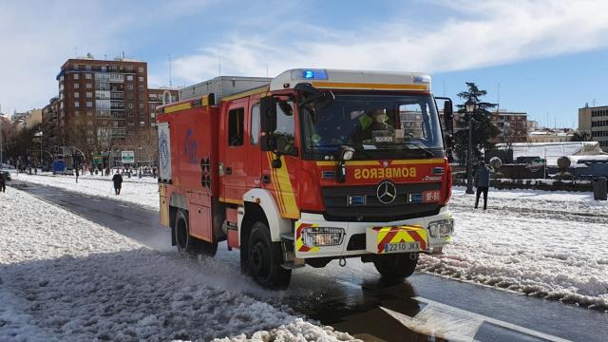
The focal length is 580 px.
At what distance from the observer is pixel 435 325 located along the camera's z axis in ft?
19.9

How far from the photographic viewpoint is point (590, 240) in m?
11.6

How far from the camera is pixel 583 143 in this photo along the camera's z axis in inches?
2162

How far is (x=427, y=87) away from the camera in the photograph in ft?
24.3

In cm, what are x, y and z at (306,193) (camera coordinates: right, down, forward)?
(3, 25, 653)

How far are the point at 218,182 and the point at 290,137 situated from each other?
2455mm

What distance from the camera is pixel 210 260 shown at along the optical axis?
33.2 feet

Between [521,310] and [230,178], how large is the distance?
426 centimetres

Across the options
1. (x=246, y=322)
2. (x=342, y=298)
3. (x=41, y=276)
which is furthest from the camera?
(x=41, y=276)

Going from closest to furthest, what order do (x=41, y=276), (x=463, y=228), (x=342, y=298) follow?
(x=342, y=298) < (x=41, y=276) < (x=463, y=228)

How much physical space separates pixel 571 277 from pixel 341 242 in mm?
3430

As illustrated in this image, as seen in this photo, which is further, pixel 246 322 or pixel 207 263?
pixel 207 263

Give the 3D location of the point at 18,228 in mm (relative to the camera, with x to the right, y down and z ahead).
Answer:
(-7590, 1528, 15320)

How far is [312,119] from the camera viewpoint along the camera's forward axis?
6.61 metres

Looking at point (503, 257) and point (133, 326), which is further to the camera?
point (503, 257)

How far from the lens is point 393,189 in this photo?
6750 mm

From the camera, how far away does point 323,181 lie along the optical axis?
21.2 ft

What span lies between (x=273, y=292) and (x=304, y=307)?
69 centimetres

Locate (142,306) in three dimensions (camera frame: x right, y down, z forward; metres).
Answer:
(-1.92, 1.62, 6.88)

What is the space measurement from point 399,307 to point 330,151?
2030 mm

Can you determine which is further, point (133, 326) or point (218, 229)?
point (218, 229)

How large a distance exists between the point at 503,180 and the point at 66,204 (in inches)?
850

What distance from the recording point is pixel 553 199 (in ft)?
74.1
